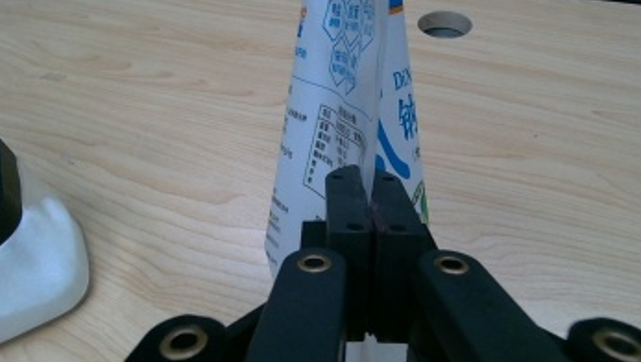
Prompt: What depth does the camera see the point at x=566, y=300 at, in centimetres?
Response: 20.1 cm

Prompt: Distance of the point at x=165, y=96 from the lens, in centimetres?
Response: 34.1 cm

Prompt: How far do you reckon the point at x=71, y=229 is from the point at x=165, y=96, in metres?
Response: 0.149 m

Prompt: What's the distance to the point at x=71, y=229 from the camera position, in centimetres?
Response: 23.1 cm

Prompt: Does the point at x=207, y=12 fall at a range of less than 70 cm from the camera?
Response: yep

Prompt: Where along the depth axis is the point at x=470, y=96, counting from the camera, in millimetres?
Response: 307 mm

